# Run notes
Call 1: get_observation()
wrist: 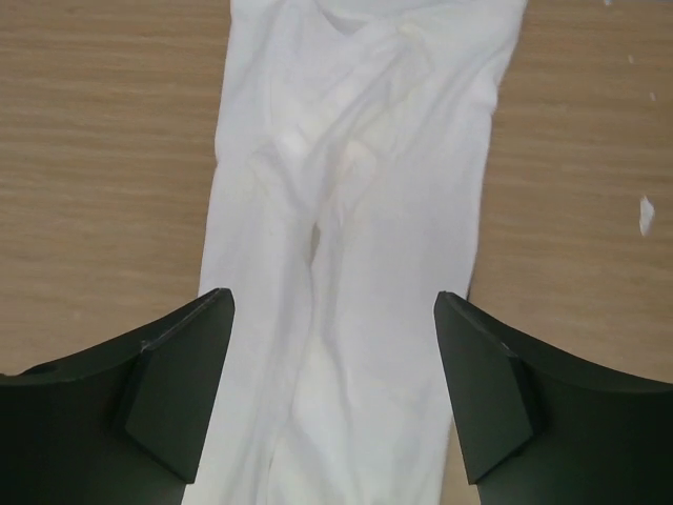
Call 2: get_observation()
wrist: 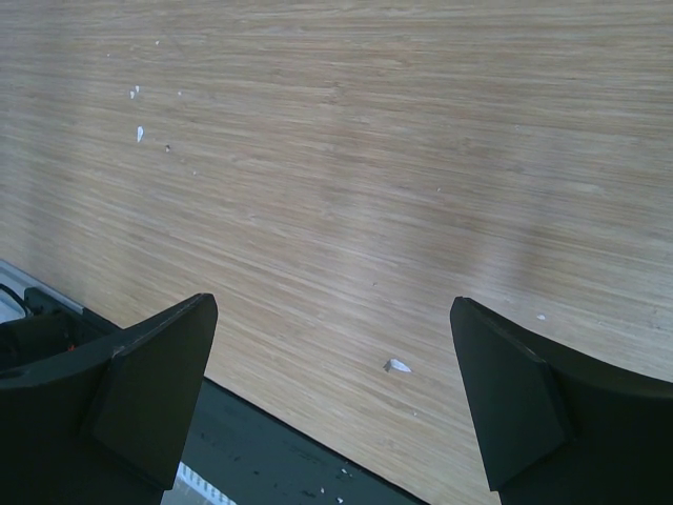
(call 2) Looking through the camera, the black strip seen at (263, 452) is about 37.7 centimeters away.
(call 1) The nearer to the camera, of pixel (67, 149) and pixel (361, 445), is pixel (361, 445).
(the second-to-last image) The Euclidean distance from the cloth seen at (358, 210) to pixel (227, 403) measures 18.5 centimeters.
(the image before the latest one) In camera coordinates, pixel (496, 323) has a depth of 11.1 centimeters.
